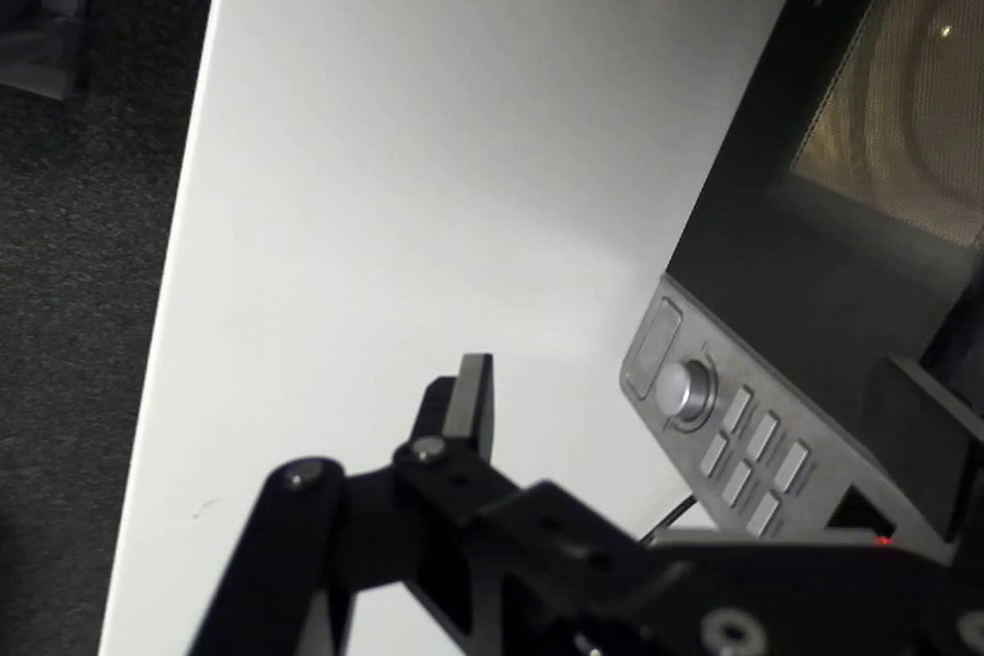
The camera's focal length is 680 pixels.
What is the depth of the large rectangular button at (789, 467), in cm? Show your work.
True size ≈ 2.3 cm
Opposite edges: (777, 488), (803, 444)
Apparent size = √((803 − 777)² + (488 − 444)²) = 51 px
Depth = focal length × true size / apparent size = 680 × 2.3 / 51 = 30.7 cm
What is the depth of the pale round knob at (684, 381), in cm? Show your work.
True size ≈ 3.1 cm
Opposite edges: (676, 418), (690, 360)
Apparent size = √((690 − 676)² + (418 − 360)²) = 60 px
Depth = focal length × true size / apparent size = 680 × 3.1 / 60 = 35.1 cm
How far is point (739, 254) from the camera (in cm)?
35.8
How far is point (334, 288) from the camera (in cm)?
38.1
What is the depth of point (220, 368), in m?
0.38
